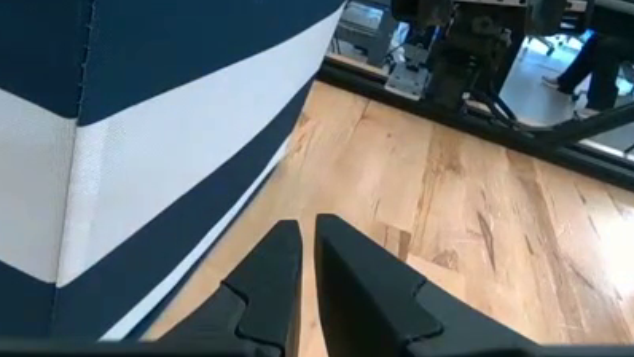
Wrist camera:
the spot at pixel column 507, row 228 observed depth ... 0.480 m
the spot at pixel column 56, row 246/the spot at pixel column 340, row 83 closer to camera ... the spot at pixel column 56, row 246
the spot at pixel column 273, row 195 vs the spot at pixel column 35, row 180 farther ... the spot at pixel column 273, row 195
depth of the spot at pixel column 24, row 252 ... 0.178 m
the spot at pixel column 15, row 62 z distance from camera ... 0.136 m
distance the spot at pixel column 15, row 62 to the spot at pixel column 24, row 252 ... 0.076 m
